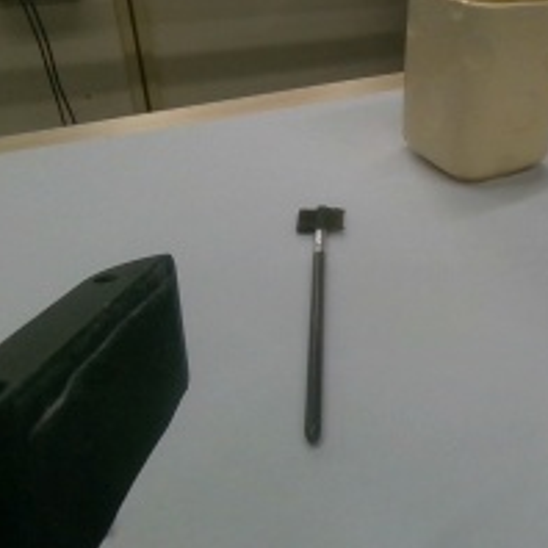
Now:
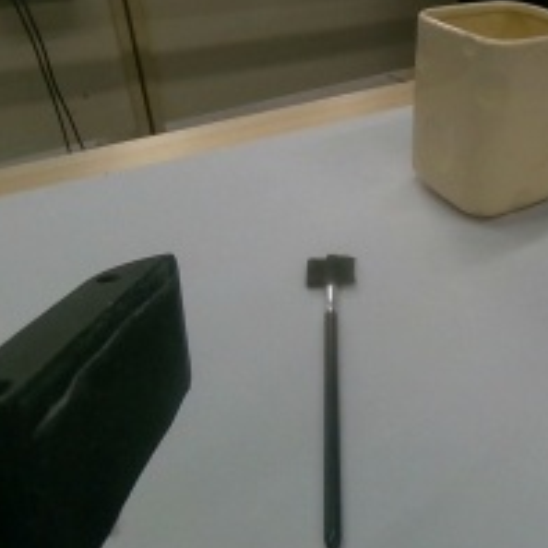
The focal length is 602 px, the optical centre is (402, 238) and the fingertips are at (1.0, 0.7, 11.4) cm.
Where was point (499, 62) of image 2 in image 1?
[485, 25]
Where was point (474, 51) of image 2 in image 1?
[461, 13]
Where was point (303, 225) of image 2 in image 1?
[294, 185]
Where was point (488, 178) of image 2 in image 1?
[474, 140]
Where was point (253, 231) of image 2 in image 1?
[246, 187]
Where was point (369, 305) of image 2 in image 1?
[357, 251]
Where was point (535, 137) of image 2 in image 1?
[519, 100]
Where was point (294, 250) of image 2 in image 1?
[285, 204]
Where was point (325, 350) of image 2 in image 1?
[312, 283]
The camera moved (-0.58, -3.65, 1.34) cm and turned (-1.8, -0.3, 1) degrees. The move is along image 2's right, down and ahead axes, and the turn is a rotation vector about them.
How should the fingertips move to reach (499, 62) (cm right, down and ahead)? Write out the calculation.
In image 1: (485, 25)
Lens distortion: small
Corrected for the turn = (485, 25) rotated by (1.8, 0.3, -1) degrees = (485, 2)
Disparity in y = 2 - 62 = -60 px
Pixels from centre = 2 - 238 = -236 px
Depth = (focal length · move down - pixels from centre · move ahead) / disparity = (602 · (-3.65) - (-236) · 1.34) / (-60) = (-2197.3 - (-316.24)) / (-60) = -1881.06 / (-60) = 31.4 cm
Right of the camera = (x - centre x) · depth / focal length = (499 - 402) · 31.4 / 602 = 5.1 cm
Down from the camera = (y - centre y) · depth / focal length = (62 - 238) · 31.4 / 602 = -9.2 cm
From the fingertips = (right, down, depth) - fingertips = (5.1, -9.2, 31.4) - (1.0, 0.7, 11.4) = (4.1, -9.9, 20.0) cm
Between the fingers? no
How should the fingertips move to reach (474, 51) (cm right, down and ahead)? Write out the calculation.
In image 1: (461, 13)
Lens distortion: small
Corrected for the turn = (461, 13) rotated by (1.8, 0.3, -1) degrees = (461, -10)
Disparity in y = -10 - 51 = -61 px
Pixels from centre = -10 - 238 = -248 px
Depth = (focal length · move down - pixels from centre · move ahead) / disparity = (602 · (-3.65) - (-248) · 1.34) / (-61) = (-2197.3 - (-332.32)) / (-61) = -1864.98 / (-61) = 30.6 cm
Right of the camera = (x - centre x) · depth / focal length = (474 - 402) · 30.6 / 602 = 3.7 cm
Down from the camera = (y - centre y) · depth / focal length = (51 - 238) · 30.6 / 602 = -9.5 cm
From the fingertips = (right, down, depth) - fingertips = (3.7, -9.5, 30.6) - (1.0, 0.7, 11.4) = (2.7, -10.2, 19.2) cm
Between the fingers? no
